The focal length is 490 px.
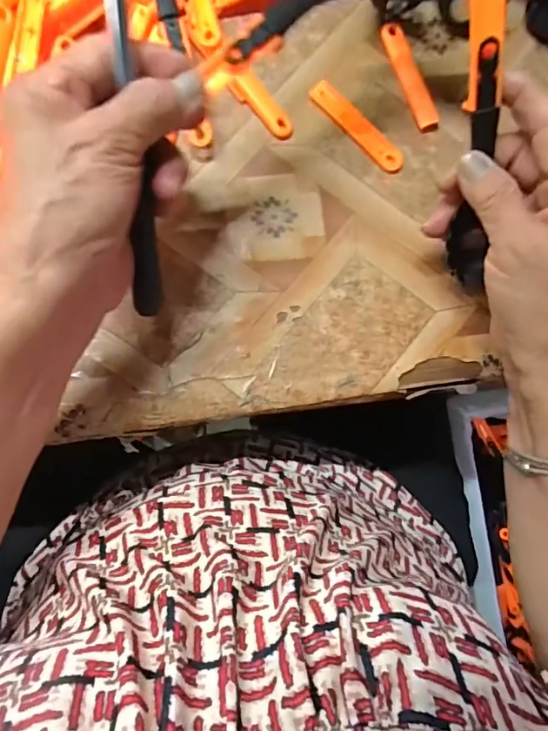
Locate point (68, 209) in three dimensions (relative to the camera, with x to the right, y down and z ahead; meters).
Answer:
(-0.082, -0.062, 0.196)

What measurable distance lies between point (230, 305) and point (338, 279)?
72mm

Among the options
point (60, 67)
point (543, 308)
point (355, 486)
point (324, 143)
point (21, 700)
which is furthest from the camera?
point (355, 486)

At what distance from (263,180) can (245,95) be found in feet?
0.190

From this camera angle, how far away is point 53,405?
0.244m

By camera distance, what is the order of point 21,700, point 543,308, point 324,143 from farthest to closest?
point 324,143, point 543,308, point 21,700

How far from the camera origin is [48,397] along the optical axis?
23.7cm

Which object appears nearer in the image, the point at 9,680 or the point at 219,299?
the point at 9,680

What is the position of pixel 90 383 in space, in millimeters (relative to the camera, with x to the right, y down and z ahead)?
(-110, 11, 296)

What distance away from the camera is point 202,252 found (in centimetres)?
31.3

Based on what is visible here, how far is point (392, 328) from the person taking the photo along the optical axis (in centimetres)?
32.2

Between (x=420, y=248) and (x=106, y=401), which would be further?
(x=420, y=248)

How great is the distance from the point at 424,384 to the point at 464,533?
0.886ft

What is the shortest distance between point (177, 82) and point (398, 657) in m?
0.259

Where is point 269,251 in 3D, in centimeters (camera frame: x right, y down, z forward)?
(-0.3, -7.3, 31.6)

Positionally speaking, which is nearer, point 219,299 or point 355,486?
point 219,299

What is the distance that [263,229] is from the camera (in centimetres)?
31.8

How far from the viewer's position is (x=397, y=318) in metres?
0.323

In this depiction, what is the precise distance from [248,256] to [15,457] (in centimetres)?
17.6

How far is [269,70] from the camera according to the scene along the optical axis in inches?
12.90

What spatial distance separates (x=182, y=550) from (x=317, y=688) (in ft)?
0.370

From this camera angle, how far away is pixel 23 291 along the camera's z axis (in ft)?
0.642

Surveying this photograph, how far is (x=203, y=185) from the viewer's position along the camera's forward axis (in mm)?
316
